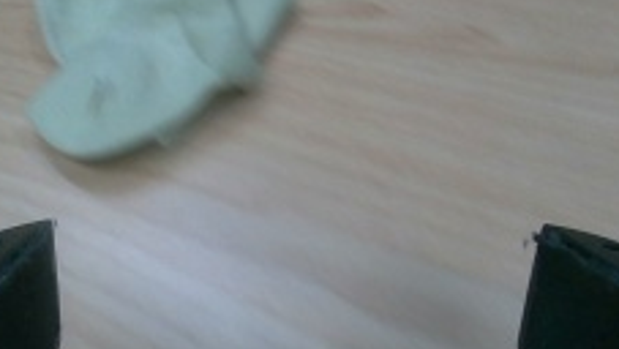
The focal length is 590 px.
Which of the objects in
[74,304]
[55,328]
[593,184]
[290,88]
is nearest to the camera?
[55,328]

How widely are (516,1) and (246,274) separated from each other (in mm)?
144

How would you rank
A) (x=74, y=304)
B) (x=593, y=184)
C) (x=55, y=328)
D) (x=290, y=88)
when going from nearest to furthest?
(x=55, y=328) < (x=74, y=304) < (x=593, y=184) < (x=290, y=88)

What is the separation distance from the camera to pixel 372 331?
5.77 inches

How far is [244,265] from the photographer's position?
157mm

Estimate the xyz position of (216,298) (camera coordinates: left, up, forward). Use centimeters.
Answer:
(2.4, -3.2, 15.0)

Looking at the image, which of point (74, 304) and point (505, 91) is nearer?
point (74, 304)

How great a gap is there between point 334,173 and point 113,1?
105mm

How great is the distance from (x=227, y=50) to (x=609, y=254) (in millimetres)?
136

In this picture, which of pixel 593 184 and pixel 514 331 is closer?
pixel 514 331

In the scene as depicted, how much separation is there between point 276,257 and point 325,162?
36mm

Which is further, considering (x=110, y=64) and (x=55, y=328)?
(x=110, y=64)

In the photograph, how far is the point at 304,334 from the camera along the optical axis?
145mm

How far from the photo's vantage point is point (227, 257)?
0.16m

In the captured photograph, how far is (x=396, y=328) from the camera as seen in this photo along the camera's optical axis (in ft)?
0.48

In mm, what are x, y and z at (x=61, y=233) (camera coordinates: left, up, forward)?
(71, -17, 161)

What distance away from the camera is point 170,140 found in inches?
7.17

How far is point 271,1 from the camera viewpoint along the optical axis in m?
0.21

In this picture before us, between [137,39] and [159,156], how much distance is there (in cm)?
4.2

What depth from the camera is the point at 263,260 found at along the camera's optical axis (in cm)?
15.8

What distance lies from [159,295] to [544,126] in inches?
4.89

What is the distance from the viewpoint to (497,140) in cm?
18.6

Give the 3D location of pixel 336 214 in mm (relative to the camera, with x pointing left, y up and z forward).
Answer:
(-7, -11, 168)
